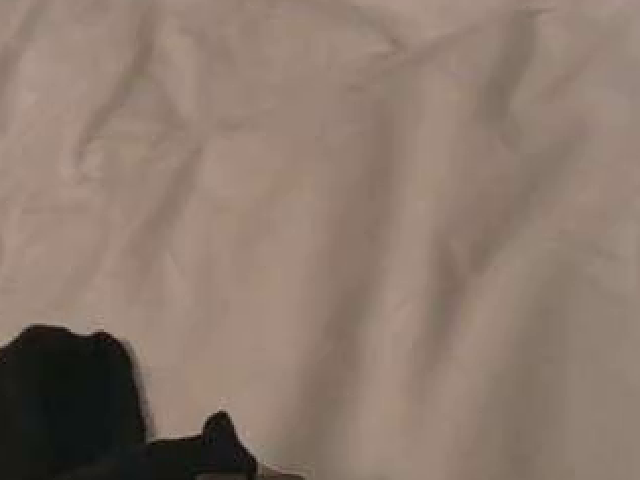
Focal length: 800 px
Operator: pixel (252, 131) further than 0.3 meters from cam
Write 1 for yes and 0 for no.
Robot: 1
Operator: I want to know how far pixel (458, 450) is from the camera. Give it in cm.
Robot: Close to 22.7 centimeters.
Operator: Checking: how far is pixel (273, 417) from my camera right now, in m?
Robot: Estimated at 0.261 meters.
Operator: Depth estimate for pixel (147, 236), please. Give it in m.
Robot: Maybe 0.372 meters.
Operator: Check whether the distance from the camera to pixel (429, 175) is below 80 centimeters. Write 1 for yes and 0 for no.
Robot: 1
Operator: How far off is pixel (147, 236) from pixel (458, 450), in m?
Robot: Somewhere around 0.198 meters.
